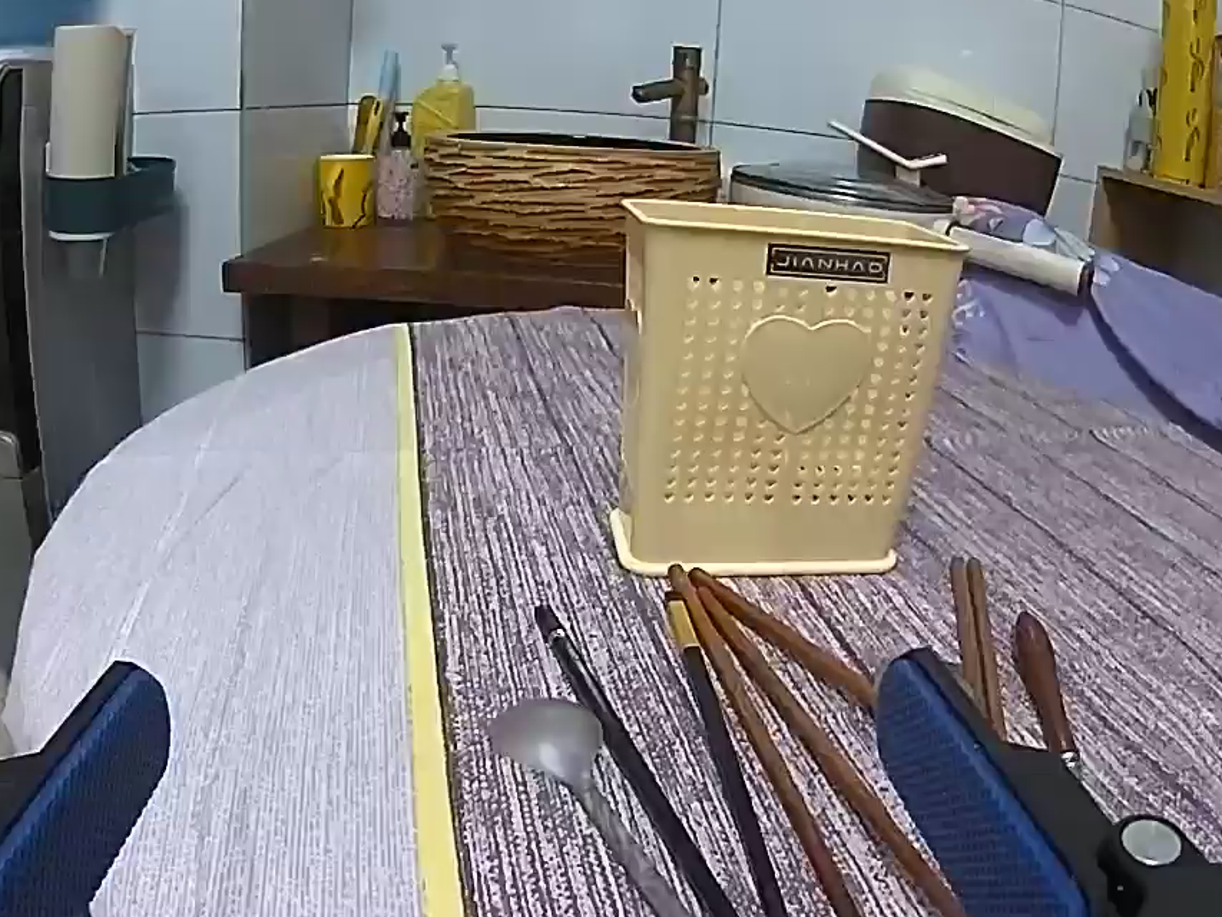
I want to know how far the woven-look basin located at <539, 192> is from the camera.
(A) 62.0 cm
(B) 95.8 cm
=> (B)
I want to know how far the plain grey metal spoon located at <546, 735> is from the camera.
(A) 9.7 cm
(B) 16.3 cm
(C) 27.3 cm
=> (C)
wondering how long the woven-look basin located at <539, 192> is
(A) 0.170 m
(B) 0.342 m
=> (B)
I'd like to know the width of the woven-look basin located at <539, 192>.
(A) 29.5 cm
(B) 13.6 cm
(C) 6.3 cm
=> (B)
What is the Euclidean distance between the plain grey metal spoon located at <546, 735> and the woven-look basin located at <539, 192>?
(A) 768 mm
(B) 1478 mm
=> (A)
